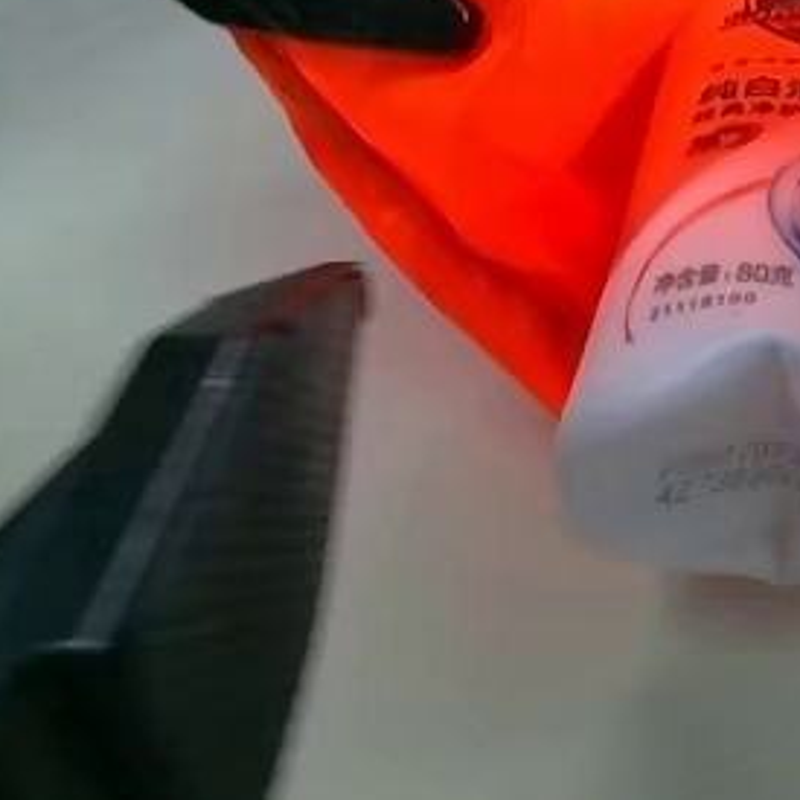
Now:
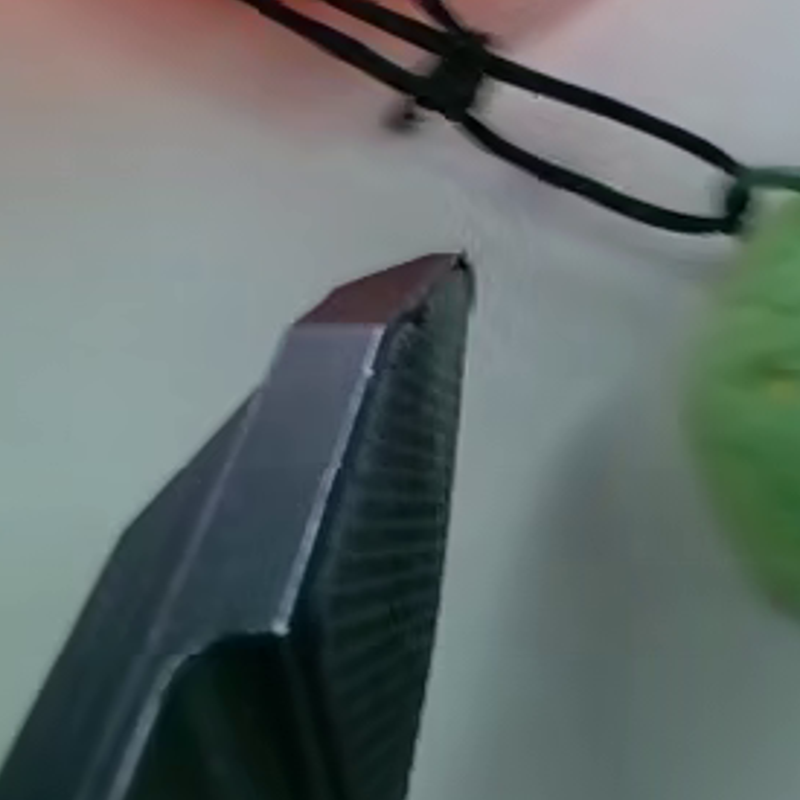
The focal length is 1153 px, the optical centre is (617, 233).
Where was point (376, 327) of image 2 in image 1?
on the gripper
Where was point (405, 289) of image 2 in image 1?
on the gripper
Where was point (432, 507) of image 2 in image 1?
on the gripper
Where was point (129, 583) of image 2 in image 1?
on the gripper
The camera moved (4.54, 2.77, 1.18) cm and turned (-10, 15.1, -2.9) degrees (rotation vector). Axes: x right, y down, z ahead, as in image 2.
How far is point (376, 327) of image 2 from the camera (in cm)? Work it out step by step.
In image 1: it moves with the camera, so can't triangulate
Depth by eye: about 7.8 cm
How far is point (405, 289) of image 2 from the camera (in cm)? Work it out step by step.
In image 1: it moves with the camera, so can't triangulate
Depth by eye: about 9.4 cm
